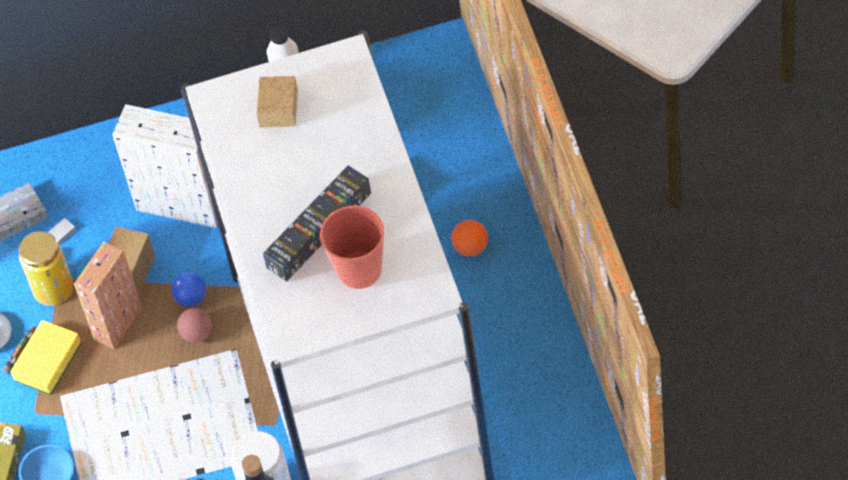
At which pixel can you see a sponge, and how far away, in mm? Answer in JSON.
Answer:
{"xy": [46, 357], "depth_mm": 4938}

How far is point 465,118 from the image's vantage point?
5157mm

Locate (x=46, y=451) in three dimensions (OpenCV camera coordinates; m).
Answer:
(-0.609, 0.341, 4.862)

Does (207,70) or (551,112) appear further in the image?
(207,70)

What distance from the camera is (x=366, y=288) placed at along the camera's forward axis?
14.236 ft

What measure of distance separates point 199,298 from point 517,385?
21.65 inches

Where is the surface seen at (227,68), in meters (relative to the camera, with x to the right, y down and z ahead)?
(-0.352, -0.307, 5.397)

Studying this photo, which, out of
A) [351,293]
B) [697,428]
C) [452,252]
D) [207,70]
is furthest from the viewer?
[697,428]

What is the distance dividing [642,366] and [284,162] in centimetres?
61.7

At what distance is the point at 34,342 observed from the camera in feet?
16.258

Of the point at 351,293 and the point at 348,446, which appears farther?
the point at 348,446

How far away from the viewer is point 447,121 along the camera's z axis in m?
5.157

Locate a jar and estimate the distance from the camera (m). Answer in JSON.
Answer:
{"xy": [45, 268], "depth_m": 4.930}

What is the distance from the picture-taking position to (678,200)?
6031 millimetres

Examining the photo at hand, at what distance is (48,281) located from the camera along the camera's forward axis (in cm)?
495.9

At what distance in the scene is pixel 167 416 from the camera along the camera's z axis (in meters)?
4.895

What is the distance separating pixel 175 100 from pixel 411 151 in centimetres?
43.3

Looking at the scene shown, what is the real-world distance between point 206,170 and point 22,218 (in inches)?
19.59

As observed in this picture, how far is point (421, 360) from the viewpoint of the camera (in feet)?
14.511
